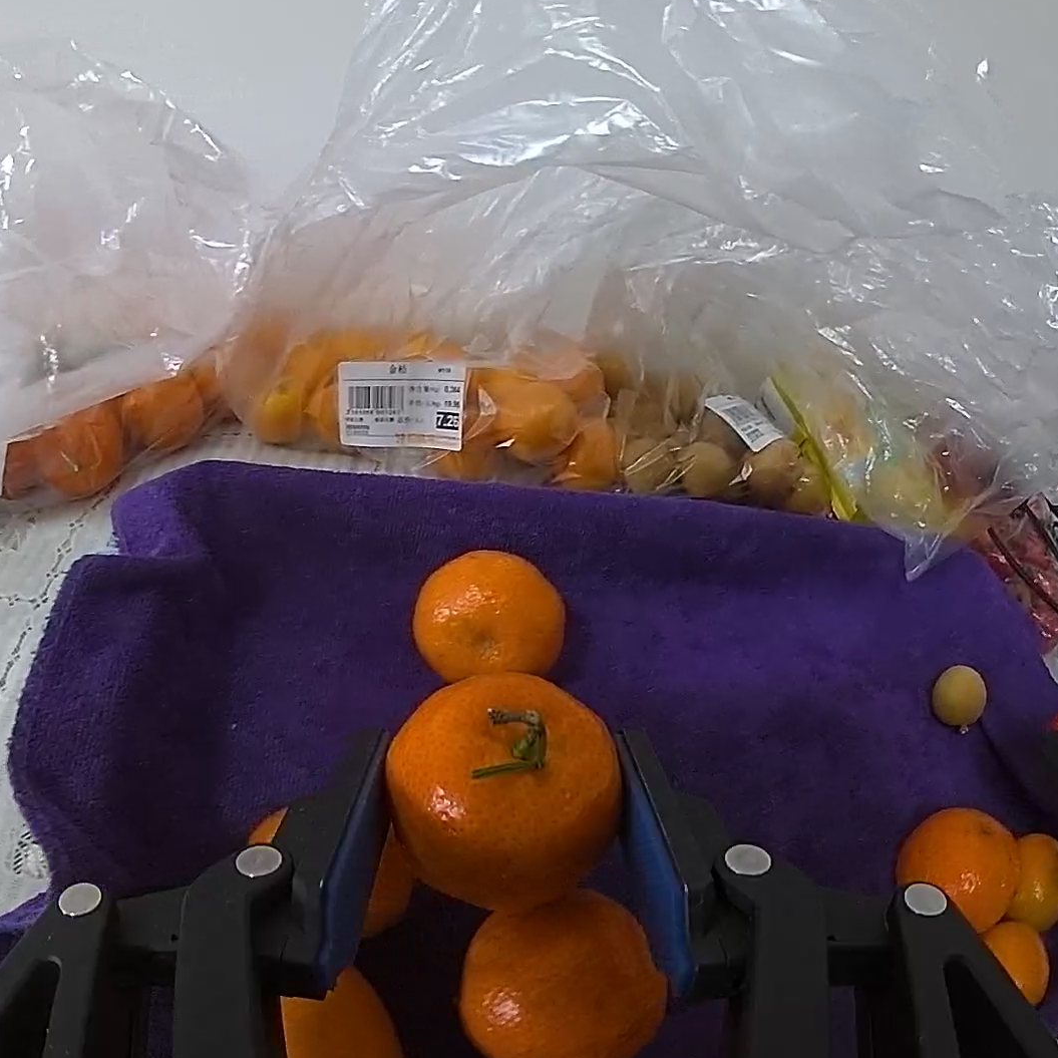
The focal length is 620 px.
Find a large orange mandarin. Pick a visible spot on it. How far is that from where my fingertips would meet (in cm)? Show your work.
Where the fingertips would meet: pixel (498, 745), depth ≈ 13.1 cm
Large orange mandarin: pixel (486, 611), depth ≈ 15.8 cm
Forward = object depth - fingertip depth = 15.8 - 13.1 = 2.7 cm
Right of the fingertips ≈ -0.3 cm
Down from the fingertips ≈ -2.8 cm
Straight-line distance = √(forward² + right² + down²) = √(2.7² + (-0.3)² + (-2.8)²) = 3.9 cm
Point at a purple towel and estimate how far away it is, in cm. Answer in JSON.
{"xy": [208, 666], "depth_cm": 15.8}
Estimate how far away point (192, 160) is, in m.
0.114
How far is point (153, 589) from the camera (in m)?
0.143
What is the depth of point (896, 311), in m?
0.160
